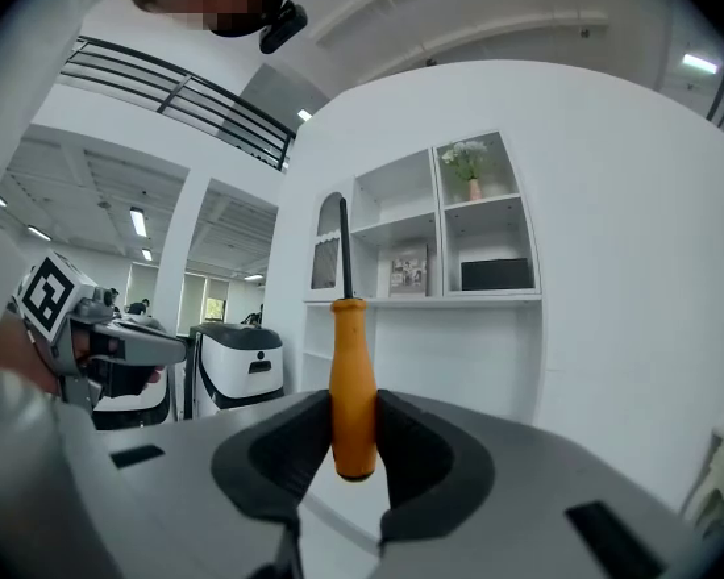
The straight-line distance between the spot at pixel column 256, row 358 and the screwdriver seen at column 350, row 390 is 120.8 centimeters.
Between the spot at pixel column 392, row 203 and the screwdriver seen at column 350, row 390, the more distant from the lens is the spot at pixel column 392, row 203.
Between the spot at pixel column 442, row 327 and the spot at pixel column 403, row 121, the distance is 133.1 centimeters.
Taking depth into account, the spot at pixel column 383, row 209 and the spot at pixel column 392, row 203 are 6.5 centimeters apart.
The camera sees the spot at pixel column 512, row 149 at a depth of 51.2 centimeters.
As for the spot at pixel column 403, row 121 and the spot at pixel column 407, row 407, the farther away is the spot at pixel column 403, row 121.
